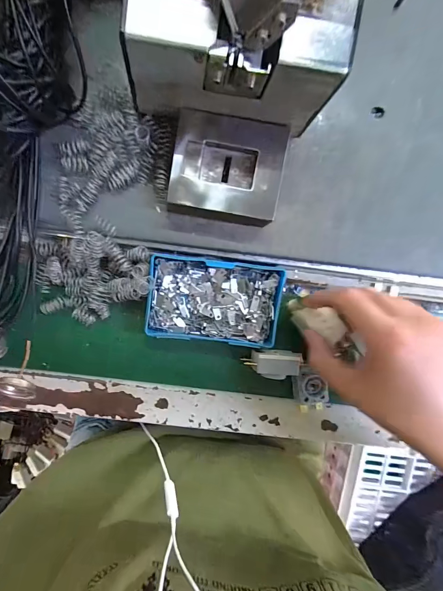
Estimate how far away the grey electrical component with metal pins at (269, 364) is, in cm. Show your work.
Edge pixels: (243, 361), (302, 365)
True size ≈ 5.3 cm
Size in pixels = √((302 − 243)² + (365 − 361)²) = 59 px
Focal length ≈ 320 px
Depth = focal length × true size / size in pixels = 320 × 5.3 / 59 = 28.7 cm
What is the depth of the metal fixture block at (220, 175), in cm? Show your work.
Edge pixels: (172, 159), (281, 177)
True size ≈ 8.5 cm
Size in pixels = √((281 − 172)² + (177 − 159)²) = 110 px
Depth = focal length × true size / size in pixels = 320 × 8.5 / 110 = 24.7 cm
